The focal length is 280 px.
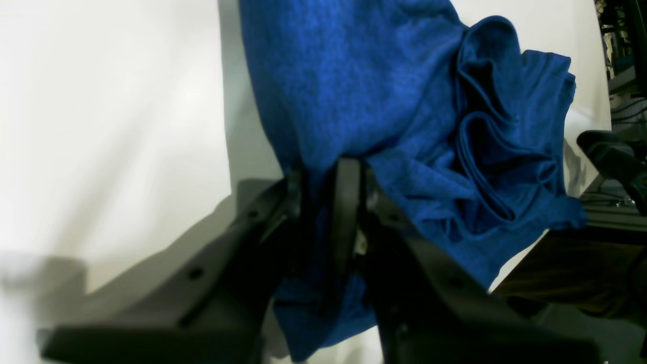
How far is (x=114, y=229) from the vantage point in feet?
0.339

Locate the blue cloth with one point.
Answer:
[353, 75]

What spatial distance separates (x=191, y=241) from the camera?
0.384 feet

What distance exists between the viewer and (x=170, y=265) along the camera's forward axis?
0.370 ft

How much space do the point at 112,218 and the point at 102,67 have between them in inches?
2.18

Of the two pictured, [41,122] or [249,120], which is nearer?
[41,122]

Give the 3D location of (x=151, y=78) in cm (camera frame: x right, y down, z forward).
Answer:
(-6.9, -4.2, 10.7)

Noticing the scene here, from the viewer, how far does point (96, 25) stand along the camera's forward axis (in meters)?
0.095

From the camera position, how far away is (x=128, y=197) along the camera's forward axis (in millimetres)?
105

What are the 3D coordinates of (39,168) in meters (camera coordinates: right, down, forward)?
(-0.097, -0.006, 0.090)

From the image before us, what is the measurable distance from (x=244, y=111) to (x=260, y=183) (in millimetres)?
34

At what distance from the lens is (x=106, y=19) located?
9.6 cm

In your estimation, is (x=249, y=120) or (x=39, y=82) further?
(x=249, y=120)

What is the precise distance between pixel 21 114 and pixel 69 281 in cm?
5.9

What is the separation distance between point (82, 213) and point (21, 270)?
0.079ft

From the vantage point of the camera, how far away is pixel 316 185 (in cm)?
10.3

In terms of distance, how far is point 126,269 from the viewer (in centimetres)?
10.5
